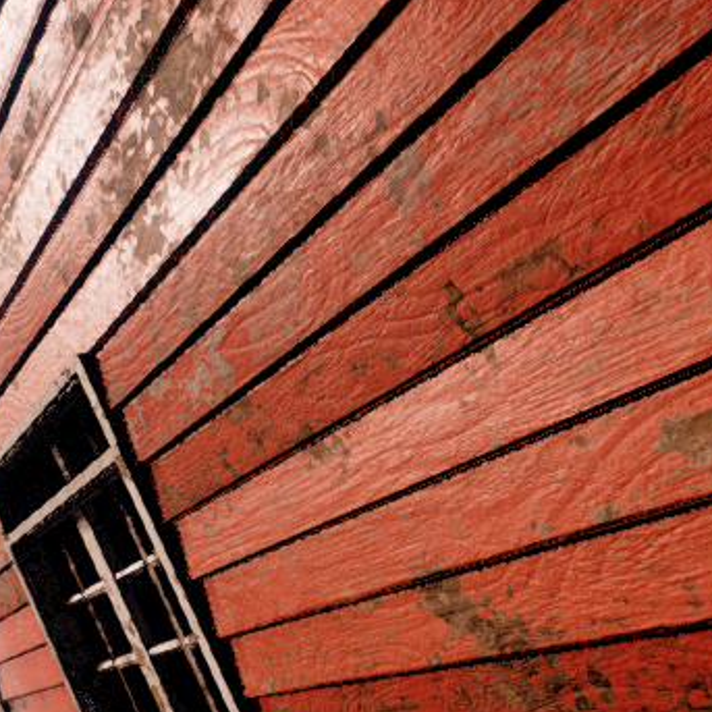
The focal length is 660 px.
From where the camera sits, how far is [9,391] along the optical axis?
9.68 feet

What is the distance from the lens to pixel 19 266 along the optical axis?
102 inches

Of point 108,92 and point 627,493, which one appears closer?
point 627,493

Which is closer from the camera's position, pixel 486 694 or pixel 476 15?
pixel 476 15

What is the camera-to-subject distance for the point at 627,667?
1.24 metres

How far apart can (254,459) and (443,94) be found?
1.10m

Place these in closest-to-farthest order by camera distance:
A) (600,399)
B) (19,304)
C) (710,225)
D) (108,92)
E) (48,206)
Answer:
(710,225)
(600,399)
(108,92)
(48,206)
(19,304)

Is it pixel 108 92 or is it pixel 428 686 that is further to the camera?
pixel 108 92

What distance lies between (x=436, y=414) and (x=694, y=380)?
1.77 ft

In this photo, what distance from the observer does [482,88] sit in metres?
1.22

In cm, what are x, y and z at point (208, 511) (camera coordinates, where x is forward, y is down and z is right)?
(213, 50, -46)

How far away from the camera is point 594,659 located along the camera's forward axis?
129 cm

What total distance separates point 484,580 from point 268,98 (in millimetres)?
1196

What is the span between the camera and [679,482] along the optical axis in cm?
110

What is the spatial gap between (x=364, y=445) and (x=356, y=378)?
167 millimetres

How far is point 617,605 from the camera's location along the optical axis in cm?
122

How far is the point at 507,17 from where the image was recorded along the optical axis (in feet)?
3.76

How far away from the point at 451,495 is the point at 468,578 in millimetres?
201

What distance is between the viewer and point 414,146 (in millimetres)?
1344

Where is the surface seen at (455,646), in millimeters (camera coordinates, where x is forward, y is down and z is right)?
(1522, 689, 240)

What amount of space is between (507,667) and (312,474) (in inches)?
26.4

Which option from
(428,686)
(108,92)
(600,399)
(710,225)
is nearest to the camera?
(710,225)

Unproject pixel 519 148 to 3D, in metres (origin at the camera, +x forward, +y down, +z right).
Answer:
(1.18, -0.37, 0.30)
